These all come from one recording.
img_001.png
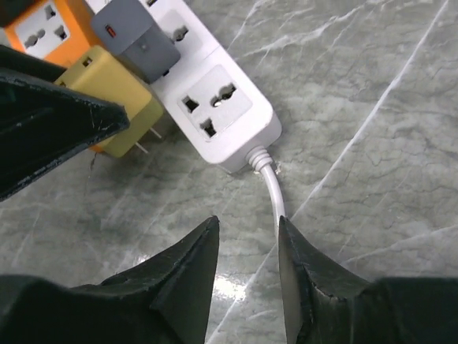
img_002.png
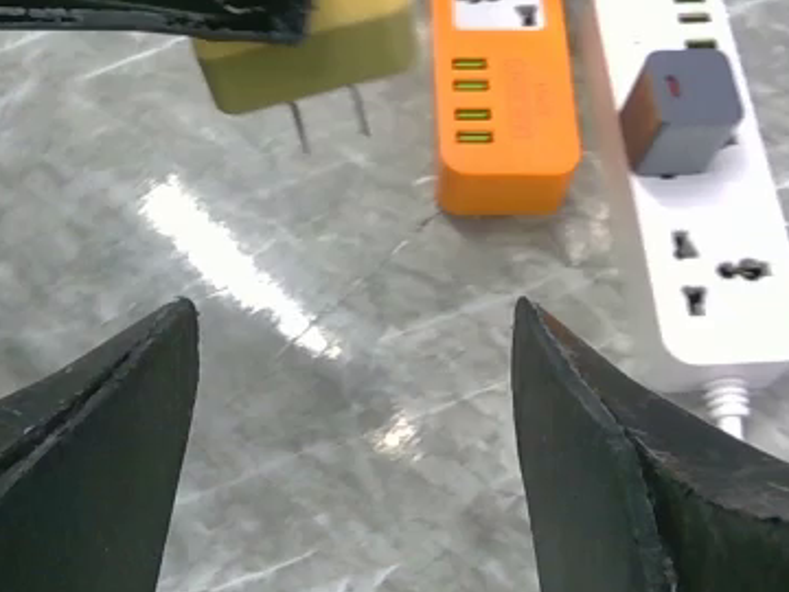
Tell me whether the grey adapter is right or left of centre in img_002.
Right
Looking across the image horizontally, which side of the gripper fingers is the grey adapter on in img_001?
Left
